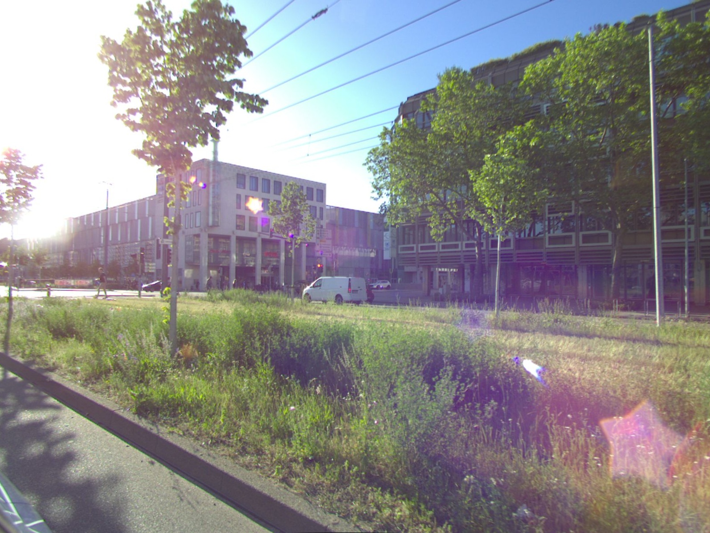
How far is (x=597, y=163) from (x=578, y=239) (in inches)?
323

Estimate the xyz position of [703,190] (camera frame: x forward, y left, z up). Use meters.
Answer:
(30.09, -23.43, 4.96)

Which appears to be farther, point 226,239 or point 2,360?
point 226,239

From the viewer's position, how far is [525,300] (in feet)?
136

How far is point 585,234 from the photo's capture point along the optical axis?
3475 centimetres

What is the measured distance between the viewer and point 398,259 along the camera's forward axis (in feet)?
152

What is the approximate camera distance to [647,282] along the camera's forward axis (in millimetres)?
35626

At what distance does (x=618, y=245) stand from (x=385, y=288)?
165ft

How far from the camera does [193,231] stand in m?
73.3

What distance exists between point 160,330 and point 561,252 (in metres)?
35.0

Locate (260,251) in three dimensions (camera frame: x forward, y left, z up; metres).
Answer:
(79.08, 16.91, 2.71)

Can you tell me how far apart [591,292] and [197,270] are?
6146 centimetres

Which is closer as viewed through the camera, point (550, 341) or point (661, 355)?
point (661, 355)

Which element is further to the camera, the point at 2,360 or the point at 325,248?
the point at 325,248

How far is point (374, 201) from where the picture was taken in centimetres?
3895

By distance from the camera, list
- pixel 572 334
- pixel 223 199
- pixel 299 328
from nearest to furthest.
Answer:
pixel 299 328, pixel 572 334, pixel 223 199

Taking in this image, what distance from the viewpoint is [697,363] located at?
687cm

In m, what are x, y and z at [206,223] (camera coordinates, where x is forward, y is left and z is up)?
(71.87, 24.31, 6.86)

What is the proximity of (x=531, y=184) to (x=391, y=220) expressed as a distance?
2604cm

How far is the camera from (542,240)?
38048mm

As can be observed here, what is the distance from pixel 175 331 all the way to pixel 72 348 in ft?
9.02

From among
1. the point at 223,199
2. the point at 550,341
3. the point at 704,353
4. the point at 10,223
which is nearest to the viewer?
the point at 704,353

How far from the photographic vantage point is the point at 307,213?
21.7m
